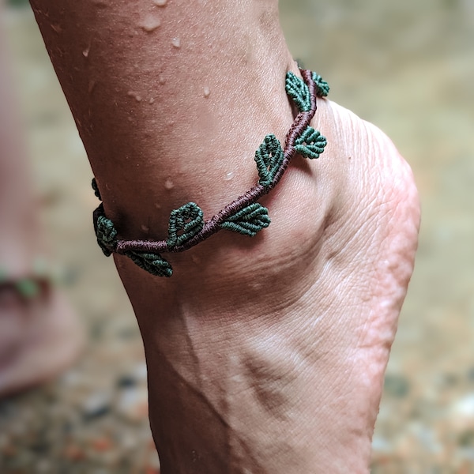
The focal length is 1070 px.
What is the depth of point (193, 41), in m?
0.318
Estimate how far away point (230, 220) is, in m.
0.332
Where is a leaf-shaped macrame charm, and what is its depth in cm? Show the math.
Position in the image: (268, 159)
Edges: (265, 186), (272, 135)
Size in pixels = sqrt((272 - 265)^2 + (186 - 135)^2) = 51 px
True size ≈ 1.6 cm
Distance = focal length * true size / size in pixels = 1070 * 1.6 / 51 = 33.6 cm
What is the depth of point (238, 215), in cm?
33.1
